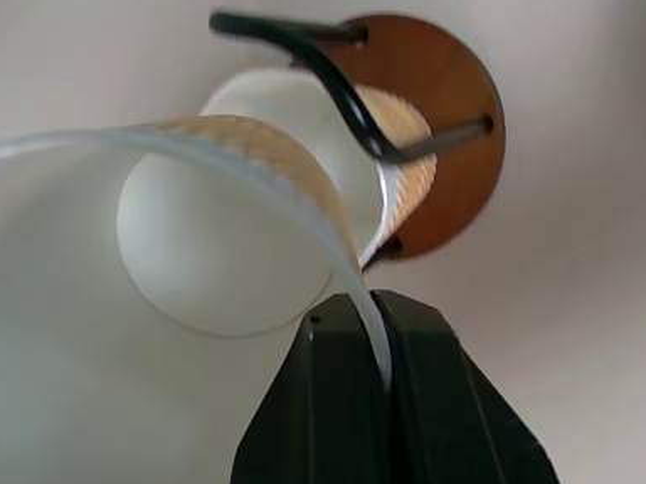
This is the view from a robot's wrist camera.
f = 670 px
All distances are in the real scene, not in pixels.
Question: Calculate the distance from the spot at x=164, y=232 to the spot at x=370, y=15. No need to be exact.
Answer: 6in

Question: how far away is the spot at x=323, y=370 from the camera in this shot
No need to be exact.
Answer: 3in

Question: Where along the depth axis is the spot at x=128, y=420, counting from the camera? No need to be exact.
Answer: 5in

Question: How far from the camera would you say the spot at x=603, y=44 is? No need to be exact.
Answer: 10in

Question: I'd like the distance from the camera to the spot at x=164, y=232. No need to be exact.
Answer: 6in

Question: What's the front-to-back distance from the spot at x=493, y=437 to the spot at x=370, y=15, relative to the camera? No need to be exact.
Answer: 8in

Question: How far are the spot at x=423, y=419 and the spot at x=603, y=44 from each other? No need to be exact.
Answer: 9in

